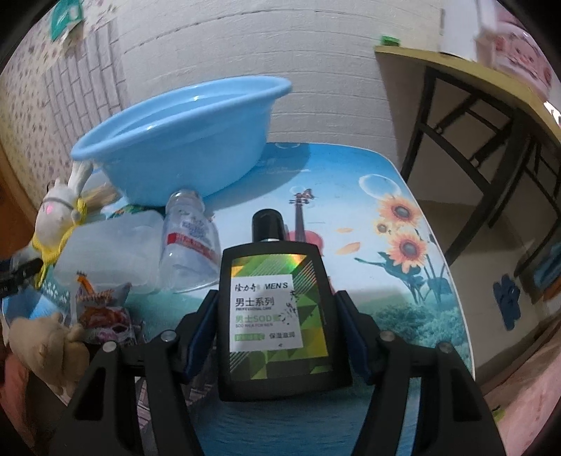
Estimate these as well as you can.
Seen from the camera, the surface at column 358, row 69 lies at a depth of 51.3 centimeters.
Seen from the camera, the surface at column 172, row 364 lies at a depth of 6.1 centimeters.
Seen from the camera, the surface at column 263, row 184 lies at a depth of 21.6 centimeters.
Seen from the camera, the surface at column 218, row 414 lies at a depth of 8.1 centimeters.
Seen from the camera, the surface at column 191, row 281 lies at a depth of 12.4 centimeters.
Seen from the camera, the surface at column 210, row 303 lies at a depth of 9.9 centimeters.
